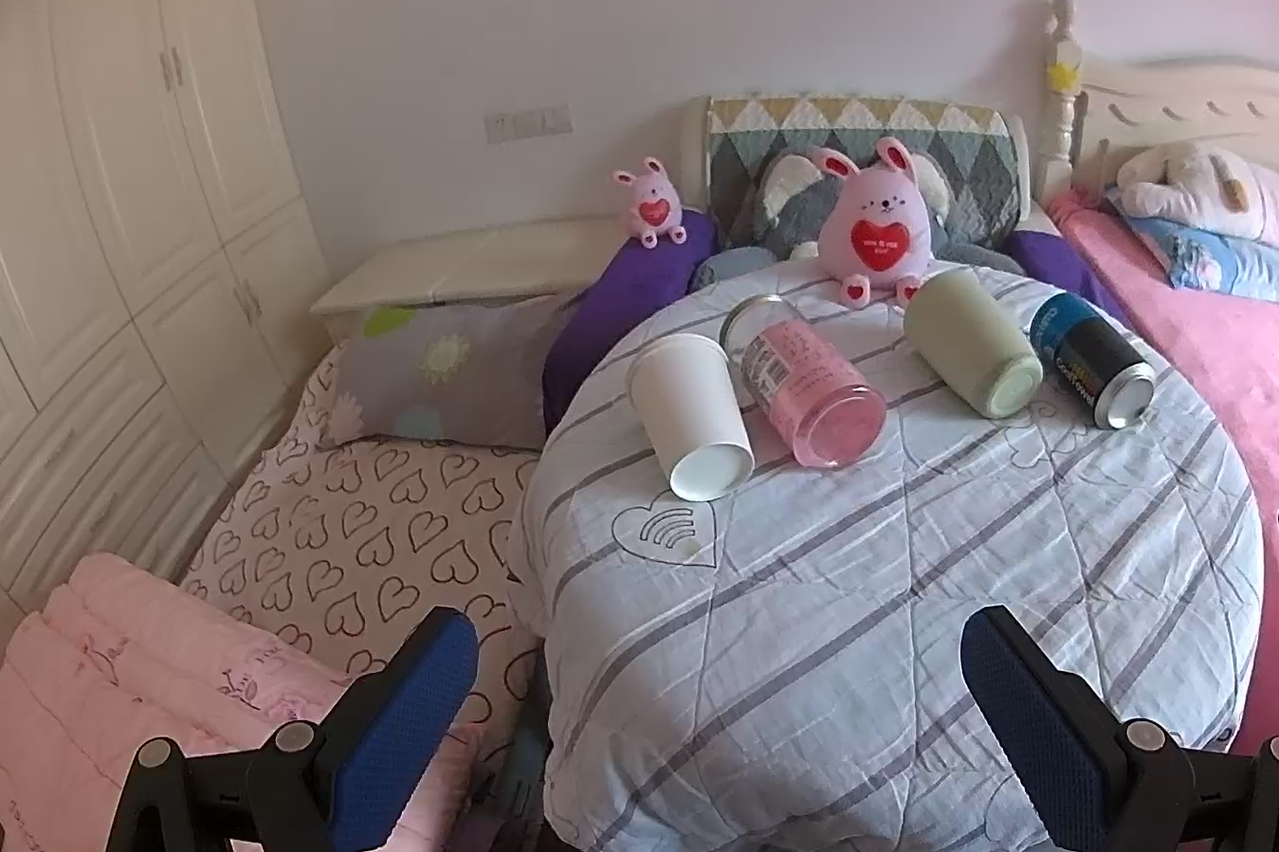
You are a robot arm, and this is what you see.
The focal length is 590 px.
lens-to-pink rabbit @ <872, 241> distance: 20.6 in
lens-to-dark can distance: 15.7 in
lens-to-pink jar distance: 13.8 in
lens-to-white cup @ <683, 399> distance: 14.1 in
